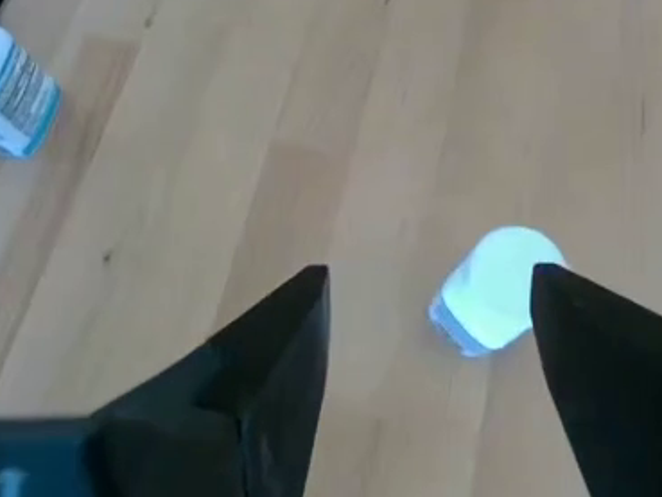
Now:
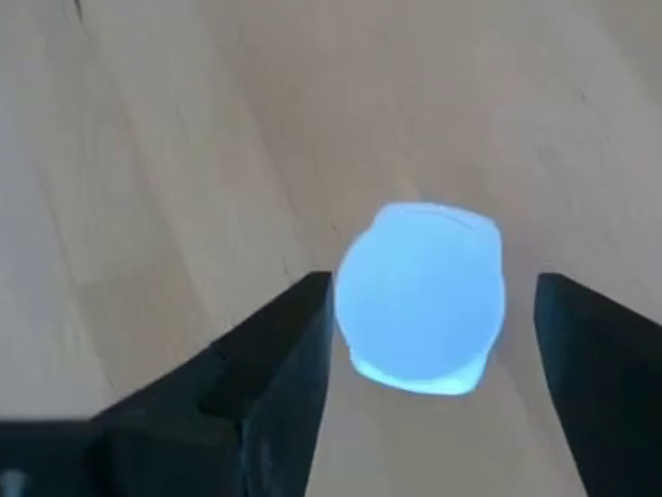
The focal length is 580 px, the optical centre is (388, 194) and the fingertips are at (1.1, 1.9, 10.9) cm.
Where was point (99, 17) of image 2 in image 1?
[399, 3]
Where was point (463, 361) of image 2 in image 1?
[509, 331]
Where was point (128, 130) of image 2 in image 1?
[367, 83]
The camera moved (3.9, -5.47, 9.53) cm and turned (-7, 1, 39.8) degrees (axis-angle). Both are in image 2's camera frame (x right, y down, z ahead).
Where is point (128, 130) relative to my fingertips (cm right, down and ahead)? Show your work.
Same point in image 1: (367, 83)
Lens distortion: small
With the camera's turn undone = (367, 83) rotated by (7, -1, -39.8) degrees = (265, 57)
Shift in x = 265 − 128 = 137 px
Pixels from centre = 265 − 388 = -123 px
Depth = (focal length × move right − pixels from centre × move ahead) / shift = (580 × 3.9 − (-123) × 9.53) / 137 = (2262 − (-1172.19)) / 137 = 3434.19 / 137 = 25.1 cm
Right of the camera = (x − centre x) × depth / focal length = (128 − 388) × 25.1 / 580 = -11.3 cm
Down from the camera = (y − centre y) × depth / focal length = (130 − 194) × 25.1 / 580 = -2.8 cm
Offset = (right, down, depth) − fingertips = (-11.3, -2.8, 25.1) − (1.1, 1.9, 10.9) = (-12.4, -4.7, 14.2) cm
Between the fingers? no
